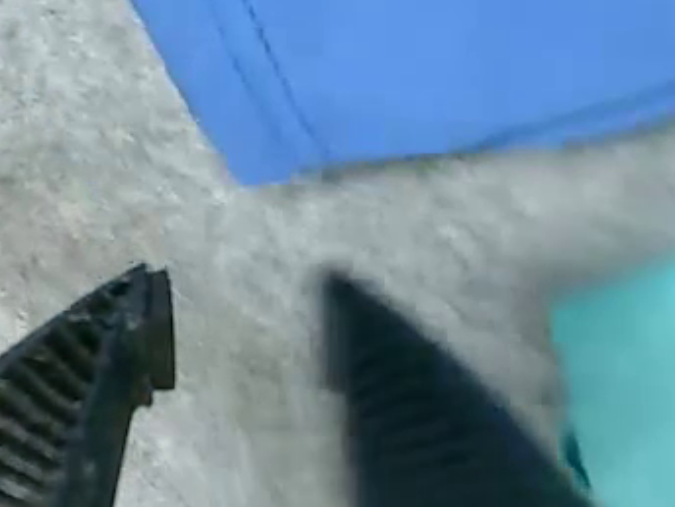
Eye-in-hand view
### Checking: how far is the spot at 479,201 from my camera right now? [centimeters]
16 centimeters

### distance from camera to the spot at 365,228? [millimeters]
163 millimeters

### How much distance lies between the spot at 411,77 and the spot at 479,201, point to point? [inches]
1 inch

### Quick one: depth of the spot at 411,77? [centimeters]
15 centimeters

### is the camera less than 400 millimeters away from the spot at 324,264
yes

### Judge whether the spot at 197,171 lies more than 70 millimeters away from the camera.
yes

